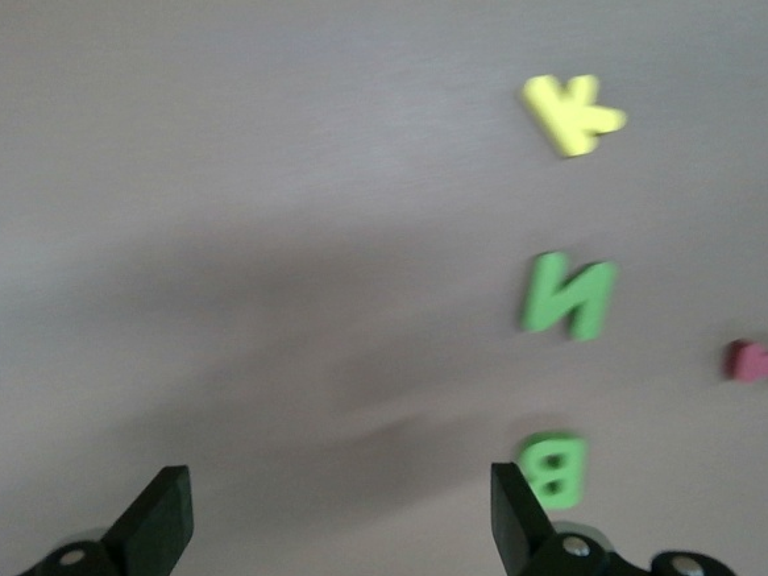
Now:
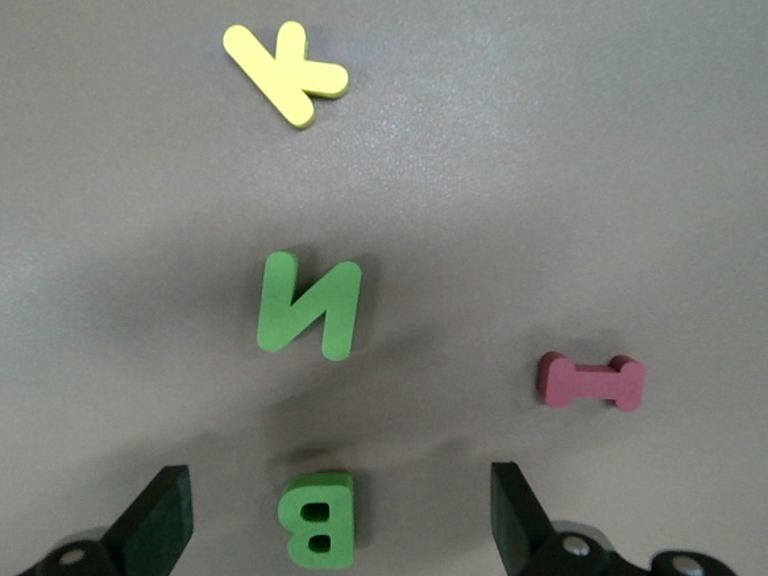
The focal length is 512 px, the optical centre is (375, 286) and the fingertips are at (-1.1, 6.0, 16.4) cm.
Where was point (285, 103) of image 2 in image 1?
[567, 137]
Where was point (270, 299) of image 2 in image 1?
[539, 289]
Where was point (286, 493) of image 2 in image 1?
[531, 445]
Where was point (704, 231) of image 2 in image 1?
out of view
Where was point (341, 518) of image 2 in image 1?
[577, 465]
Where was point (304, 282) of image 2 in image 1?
[565, 277]
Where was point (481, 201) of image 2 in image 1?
[710, 218]
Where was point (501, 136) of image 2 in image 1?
[734, 169]
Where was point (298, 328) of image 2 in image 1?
[559, 313]
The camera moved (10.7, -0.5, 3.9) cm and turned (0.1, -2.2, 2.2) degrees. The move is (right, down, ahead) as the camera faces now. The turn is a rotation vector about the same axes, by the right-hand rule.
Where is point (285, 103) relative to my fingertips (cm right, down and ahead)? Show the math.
Same point in image 1: (567, 137)
Lens distortion: small
Corrected for the turn = (567, 137) rotated by (-0.1, 2.2, -2.2) degrees = (584, 128)
Parallax in x = 584 - 285 = 299 px
Pixels from centre = 584 - 375 = 209 px
Depth = (focal length * move right - pixels from centre * move ahead) / parallax = (512 * 10.7 - 209 * 3.9) / 299 = (5478.4 - 815.1) / 299 = 4663.3 / 299 = 15.6 cm
Right of the camera = (x - centre x) * depth / focal length = (285 - 375) * 15.6 / 512 = -2.7 cm
Down from the camera = (y - centre y) * depth / focal length = (103 - 286) * 15.6 / 512 = -5.6 cm
Offset = (right, down, depth) - fingertips = (-2.7, -5.6, 15.6) - (-1.1, 6.0, 16.4) = (-1.6, -11.6, -0.8) cm
Between the fingers? no
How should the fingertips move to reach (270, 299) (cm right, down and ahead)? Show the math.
Same point in image 1: (539, 289)
Lens distortion: small
Corrected for the turn = (539, 289) rotated by (-0.1, 2.2, -2.2) degrees = (561, 283)
Parallax in x = 561 - 270 = 291 px
Pixels from centre = 561 - 375 = 186 px
Depth = (focal length * move right - pixels from centre * move ahead) / parallax = (512 * 10.7 - 186 * 3.9) / 291 = (5478.4 - 725.4) / 291 = 4753 / 291 = 16.3 cm
Right of the camera = (x - centre x) * depth / focal length = (270 - 375) * 16.3 / 512 = -3.3 cm
Down from the camera = (y - centre y) * depth / focal length = (299 - 286) * 16.3 / 512 = 0.4 cm
Offset = (right, down, depth) - fingertips = (-3.3, 0.4, 16.3) - (-1.1, 6.0, 16.4) = (-2.2, -5.6, -0.1) cm
Between the fingers? no
